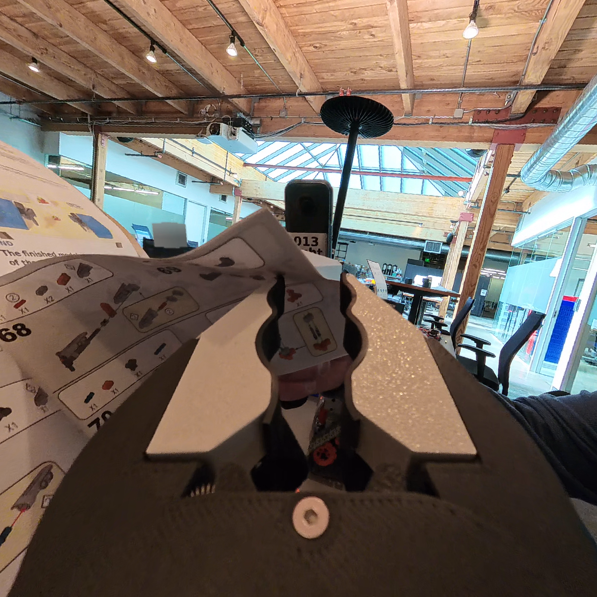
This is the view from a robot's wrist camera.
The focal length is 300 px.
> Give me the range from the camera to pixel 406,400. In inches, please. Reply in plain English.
In this image, the depth of pixel 406,400 is roughly 2.8 in.
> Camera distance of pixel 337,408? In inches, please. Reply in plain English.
The camera sees pixel 337,408 at a depth of 17.6 in.
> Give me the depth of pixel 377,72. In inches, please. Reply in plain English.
Looking through the camera, pixel 377,72 is about 148.1 in away.
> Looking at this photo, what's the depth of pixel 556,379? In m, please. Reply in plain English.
Along the camera's viewing axis, pixel 556,379 is 3.586 m out.
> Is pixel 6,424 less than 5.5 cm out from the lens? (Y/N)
N
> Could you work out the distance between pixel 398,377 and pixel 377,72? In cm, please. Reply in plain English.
The Euclidean distance from pixel 398,377 to pixel 377,72 measures 472.0 cm.
